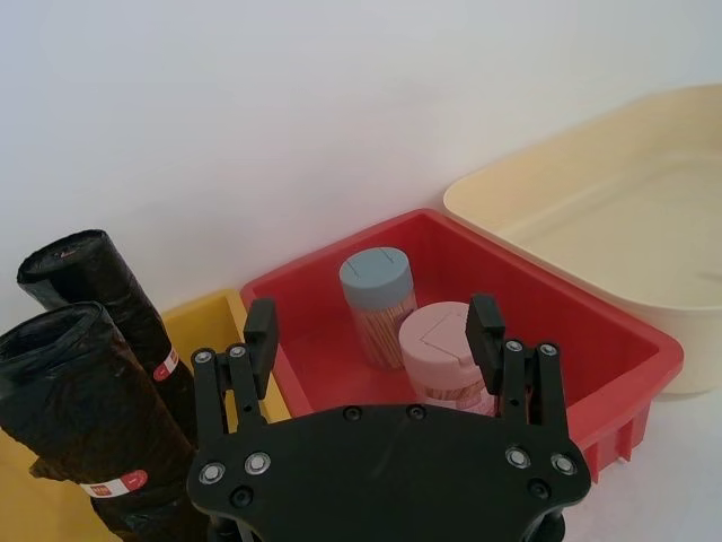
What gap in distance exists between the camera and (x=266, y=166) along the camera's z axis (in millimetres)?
354

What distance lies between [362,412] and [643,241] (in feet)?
1.249

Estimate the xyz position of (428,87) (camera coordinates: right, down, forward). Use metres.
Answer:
(0.055, -0.149, 0.374)

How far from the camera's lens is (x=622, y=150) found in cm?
48.0

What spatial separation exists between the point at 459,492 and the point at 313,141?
12.16 inches

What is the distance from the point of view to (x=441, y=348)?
0.225 meters

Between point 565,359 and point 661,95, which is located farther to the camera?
point 661,95

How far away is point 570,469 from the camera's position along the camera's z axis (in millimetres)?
100

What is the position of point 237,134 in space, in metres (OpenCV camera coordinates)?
(-0.095, -0.097, 0.335)

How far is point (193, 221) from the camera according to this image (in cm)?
34.3

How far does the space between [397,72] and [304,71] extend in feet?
0.254

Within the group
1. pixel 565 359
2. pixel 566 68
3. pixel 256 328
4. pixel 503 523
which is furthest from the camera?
pixel 566 68

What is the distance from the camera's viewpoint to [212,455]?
4.13 inches

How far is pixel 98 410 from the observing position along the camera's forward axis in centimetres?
17.1

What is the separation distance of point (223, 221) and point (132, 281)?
10.6 cm

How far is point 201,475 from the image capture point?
10.1 centimetres

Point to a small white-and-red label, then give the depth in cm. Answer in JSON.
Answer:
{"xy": [116, 484], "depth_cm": 18.6}

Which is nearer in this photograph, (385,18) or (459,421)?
(459,421)
